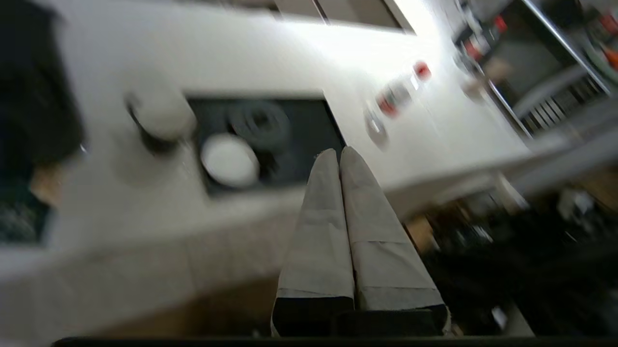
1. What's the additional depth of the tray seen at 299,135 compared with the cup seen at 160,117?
245 millimetres
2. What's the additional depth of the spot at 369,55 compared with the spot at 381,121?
222 millimetres
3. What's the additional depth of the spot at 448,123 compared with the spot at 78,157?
551 millimetres
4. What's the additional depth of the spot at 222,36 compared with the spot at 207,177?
214 millimetres
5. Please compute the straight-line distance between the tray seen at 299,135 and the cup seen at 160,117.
338 millimetres
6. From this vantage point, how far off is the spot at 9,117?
374 millimetres
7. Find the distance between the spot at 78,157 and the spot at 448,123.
1049 millimetres
